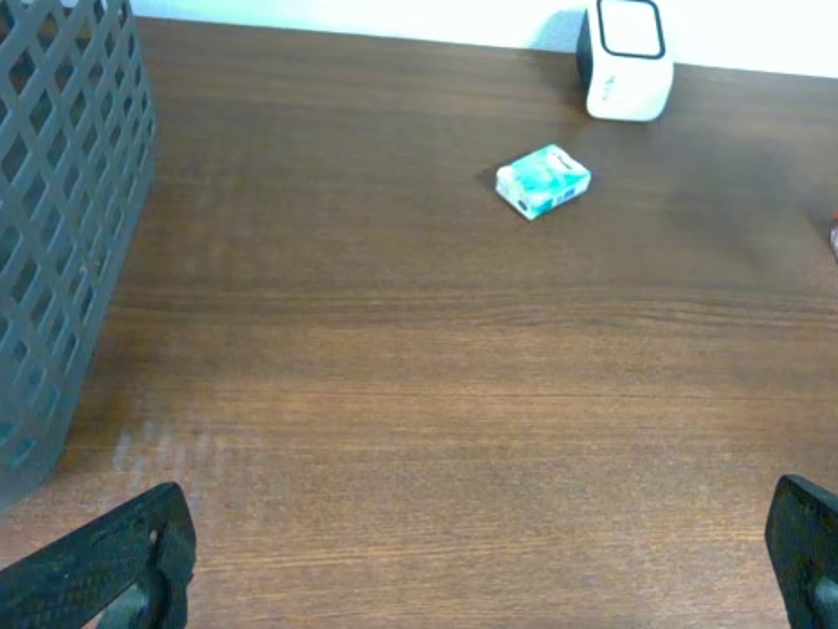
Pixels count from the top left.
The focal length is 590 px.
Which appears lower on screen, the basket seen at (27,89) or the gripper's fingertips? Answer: The gripper's fingertips are lower in the 2D image.
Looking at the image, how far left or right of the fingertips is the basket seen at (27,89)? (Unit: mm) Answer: 219 mm to the left, roughly.
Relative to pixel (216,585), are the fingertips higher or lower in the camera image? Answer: The fingertips are higher in the camera image.
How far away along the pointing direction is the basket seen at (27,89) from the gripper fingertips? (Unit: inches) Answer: That'd be 9 in.
